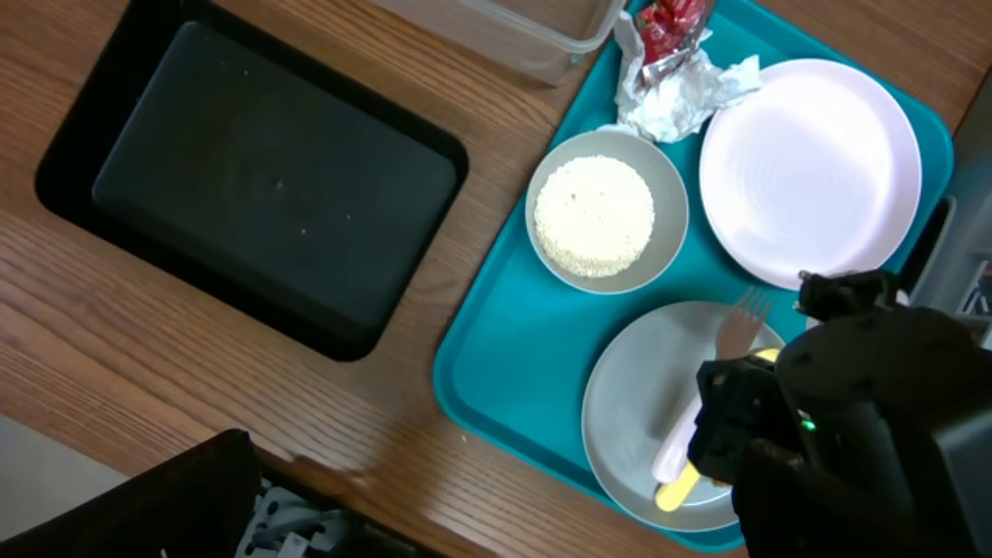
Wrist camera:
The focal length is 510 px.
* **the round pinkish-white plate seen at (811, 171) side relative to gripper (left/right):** right
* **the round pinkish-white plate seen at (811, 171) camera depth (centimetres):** 42
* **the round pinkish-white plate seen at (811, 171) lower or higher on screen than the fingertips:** higher
